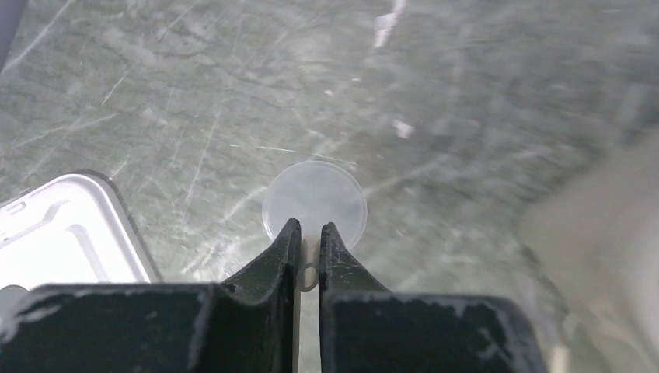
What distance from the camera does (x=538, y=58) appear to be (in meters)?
0.246

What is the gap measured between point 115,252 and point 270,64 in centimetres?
19.4

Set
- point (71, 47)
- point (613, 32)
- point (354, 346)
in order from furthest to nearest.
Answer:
point (71, 47) → point (613, 32) → point (354, 346)

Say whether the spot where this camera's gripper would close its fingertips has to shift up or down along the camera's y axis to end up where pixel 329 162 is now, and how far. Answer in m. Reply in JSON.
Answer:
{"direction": "up", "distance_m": 0.038}

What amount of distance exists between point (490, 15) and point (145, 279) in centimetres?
33.6

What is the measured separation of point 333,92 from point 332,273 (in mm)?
196

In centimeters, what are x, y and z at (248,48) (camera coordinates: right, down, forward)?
(-6.3, -11.0, 26.2)

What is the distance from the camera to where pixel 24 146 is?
0.925ft

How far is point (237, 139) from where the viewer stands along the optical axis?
267 millimetres

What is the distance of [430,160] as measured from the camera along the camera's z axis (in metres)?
0.255

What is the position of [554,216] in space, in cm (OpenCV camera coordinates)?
(16.5, 2.0, 24.3)

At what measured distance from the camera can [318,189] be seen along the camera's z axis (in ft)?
0.758

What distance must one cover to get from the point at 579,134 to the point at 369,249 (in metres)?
0.177

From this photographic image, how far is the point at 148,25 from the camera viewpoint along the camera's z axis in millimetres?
268

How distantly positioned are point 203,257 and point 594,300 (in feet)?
0.976

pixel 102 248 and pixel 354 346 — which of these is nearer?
pixel 354 346

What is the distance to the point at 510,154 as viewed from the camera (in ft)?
0.822

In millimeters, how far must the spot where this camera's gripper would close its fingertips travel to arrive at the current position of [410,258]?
136

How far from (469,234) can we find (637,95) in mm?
156

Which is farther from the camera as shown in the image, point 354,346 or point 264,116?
point 264,116

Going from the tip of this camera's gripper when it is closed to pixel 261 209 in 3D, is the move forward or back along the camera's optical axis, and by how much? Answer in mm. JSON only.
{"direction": "forward", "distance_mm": 118}

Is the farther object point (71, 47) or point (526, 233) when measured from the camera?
point (71, 47)

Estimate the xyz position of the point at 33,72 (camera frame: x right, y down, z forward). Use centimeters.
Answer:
(-24.7, -9.7, 27.8)

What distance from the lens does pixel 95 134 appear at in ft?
0.906

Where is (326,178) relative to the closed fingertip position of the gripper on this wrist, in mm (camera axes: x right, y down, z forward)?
(5, -25, 83)

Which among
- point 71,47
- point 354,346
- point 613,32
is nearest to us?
point 354,346

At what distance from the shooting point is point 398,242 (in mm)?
260
